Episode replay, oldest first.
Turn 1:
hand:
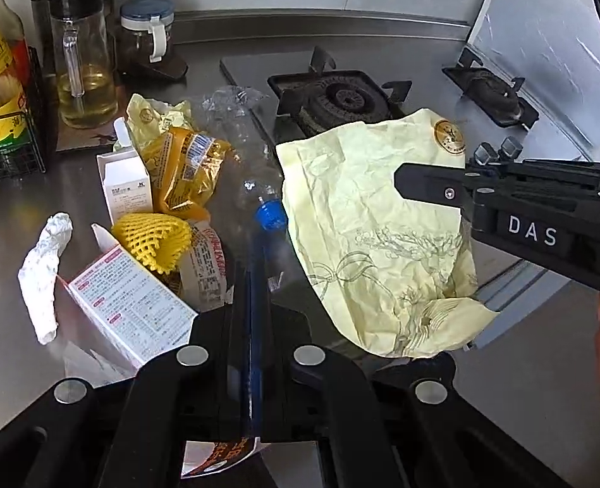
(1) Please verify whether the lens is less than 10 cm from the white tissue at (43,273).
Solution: No
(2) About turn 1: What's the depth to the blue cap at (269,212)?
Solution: Approx. 37.8 cm
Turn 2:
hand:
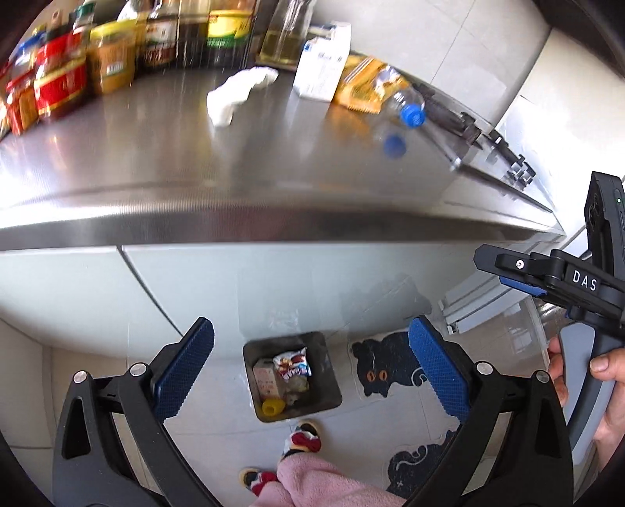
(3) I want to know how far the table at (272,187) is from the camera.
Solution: Approx. 14.7 cm
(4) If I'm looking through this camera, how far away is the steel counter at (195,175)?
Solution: Approx. 13.4 cm
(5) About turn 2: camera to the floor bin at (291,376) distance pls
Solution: Approx. 58.7 cm
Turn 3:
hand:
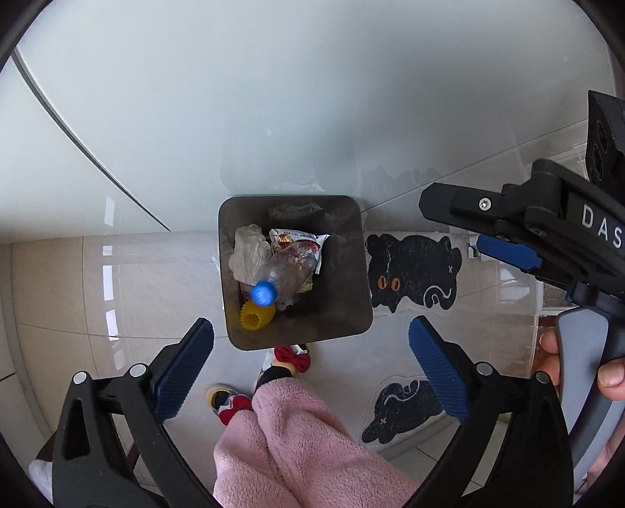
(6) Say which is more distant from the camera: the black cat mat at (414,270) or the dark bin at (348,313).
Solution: The black cat mat
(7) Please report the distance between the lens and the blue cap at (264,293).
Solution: Approx. 29.1 cm
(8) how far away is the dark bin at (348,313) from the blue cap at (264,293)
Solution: Approx. 14.3 cm
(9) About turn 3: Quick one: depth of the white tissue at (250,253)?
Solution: Approx. 33.3 cm
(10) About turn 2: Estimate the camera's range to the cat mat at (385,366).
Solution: Approx. 91.2 cm
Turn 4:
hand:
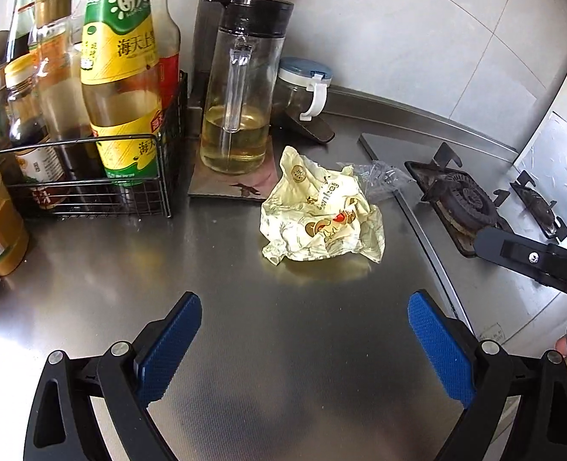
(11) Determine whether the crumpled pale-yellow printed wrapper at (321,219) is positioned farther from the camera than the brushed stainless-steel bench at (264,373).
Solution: Yes
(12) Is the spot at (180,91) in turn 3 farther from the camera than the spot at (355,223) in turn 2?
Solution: No
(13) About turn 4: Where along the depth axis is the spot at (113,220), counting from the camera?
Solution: Approx. 22.7 cm
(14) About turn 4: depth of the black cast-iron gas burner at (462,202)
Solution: Approx. 32.1 cm
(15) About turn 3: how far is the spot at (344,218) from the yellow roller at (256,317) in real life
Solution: Approx. 20.6 cm
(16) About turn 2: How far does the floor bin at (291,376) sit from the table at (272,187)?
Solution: Approx. 58.2 cm
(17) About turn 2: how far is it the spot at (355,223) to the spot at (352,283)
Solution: Approx. 18.1 cm
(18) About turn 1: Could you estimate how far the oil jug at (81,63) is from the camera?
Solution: Approx. 35.3 cm
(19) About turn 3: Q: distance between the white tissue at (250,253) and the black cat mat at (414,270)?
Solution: Approx. 68.7 cm
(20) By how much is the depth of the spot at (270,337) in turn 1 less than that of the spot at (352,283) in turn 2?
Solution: 24.1 cm
